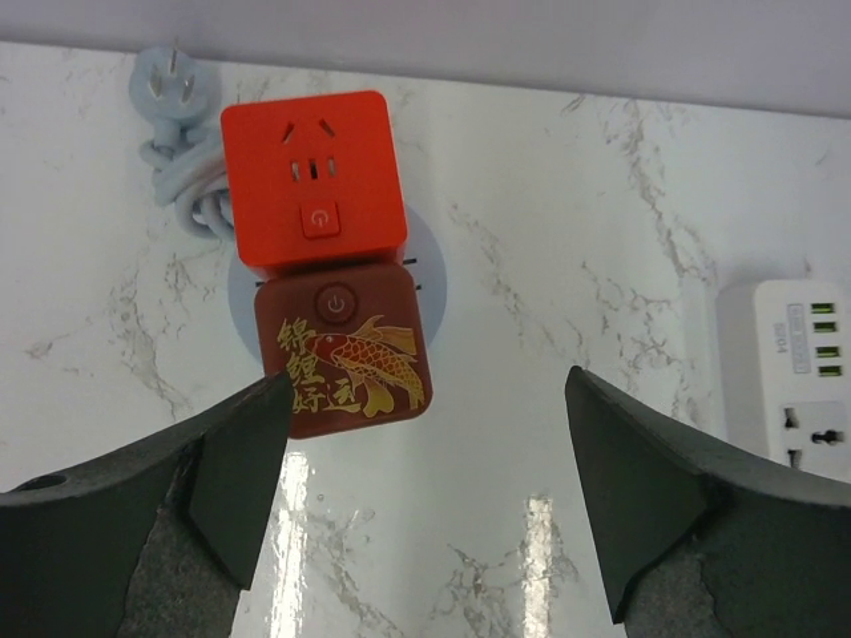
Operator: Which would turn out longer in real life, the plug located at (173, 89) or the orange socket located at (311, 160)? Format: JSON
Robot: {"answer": "orange socket"}
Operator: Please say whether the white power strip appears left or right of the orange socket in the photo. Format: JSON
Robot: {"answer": "right"}
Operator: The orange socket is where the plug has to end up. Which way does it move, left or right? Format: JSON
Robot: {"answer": "right"}
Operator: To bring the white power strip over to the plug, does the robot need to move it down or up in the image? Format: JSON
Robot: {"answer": "up"}
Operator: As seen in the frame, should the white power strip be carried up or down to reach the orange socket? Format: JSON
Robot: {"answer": "up"}
